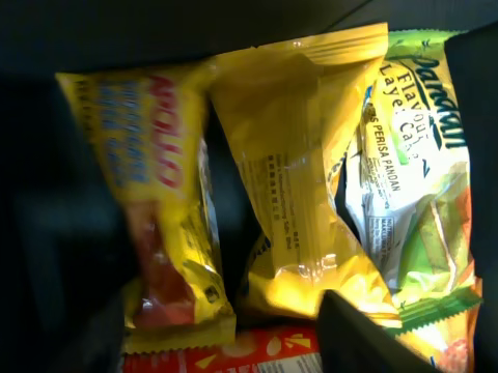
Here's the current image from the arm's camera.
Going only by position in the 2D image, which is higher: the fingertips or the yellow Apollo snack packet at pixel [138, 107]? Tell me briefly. The yellow Apollo snack packet at pixel [138, 107] is higher in the 2D image.
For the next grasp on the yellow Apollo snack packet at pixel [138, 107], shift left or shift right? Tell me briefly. Going by the photo, left.
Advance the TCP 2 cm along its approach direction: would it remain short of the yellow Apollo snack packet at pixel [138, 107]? Yep.
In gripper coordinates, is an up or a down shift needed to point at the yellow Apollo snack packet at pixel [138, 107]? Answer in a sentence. Shift up.
